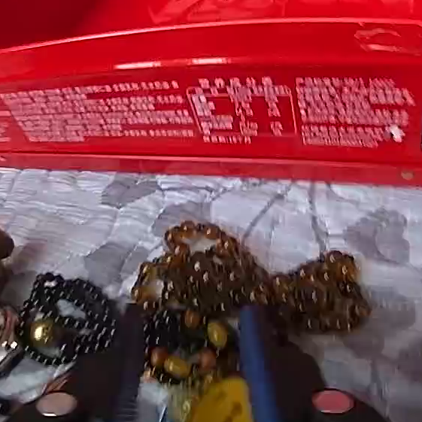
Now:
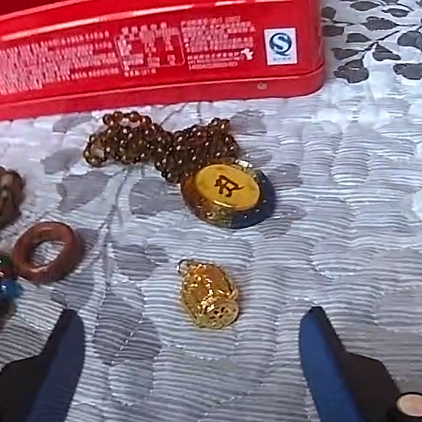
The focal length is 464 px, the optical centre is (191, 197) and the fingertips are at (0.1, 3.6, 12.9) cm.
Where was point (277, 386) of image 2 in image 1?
out of view
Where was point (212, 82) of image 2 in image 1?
[336, 163]
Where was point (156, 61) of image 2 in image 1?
[253, 127]
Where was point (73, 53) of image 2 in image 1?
[124, 105]
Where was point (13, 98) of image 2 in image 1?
[47, 148]
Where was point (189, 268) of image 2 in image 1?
out of view
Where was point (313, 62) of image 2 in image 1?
out of view
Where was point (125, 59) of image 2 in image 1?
[205, 120]
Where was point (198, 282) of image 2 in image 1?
out of view
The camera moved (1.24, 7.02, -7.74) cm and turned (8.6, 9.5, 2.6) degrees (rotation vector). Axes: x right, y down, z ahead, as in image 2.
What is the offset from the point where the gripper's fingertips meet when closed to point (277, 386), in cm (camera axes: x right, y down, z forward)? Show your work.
In image 1: out of view, so can't triangulate
Depth ≈ 13.1 cm
Right of the camera ≈ 2.6 cm
Down from the camera ≈ 5.7 cm
Offset = (right, down, depth) - fingertips = (2.6, 5.7, 13.1) - (0.1, 3.6, 12.9) = (2.5, 2.1, 0.2) cm
Between the fingers? no
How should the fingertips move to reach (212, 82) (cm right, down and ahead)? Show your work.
In image 1: (336, 163)
Lens distortion: small
Without the rotation = (336, 163) rotated by (-8.6, -9.5, -2.6) degrees = (255, 228)
Shift in y = 228 - 82 = 146 px
Pixels from centre = 228 - 197 = 31 px
Depth = (focal length · move down - pixels from centre · move ahead) / shift = (464 · 7.02 - 31 · (-7.74)) / 146 = (3257.28 - (-239.94)) / 146 = 3497.22 / 146 = 24.0 cm
Right of the camera ≈ 1.1 cm
Down from the camera ≈ -6.1 cm
Offset = (right, down, depth) - fingertips = (1.1, -6.1, 24.0) - (0.1, 3.6, 12.9) = (1.0, -9.7, 11.1) cm
Between the fingers? no
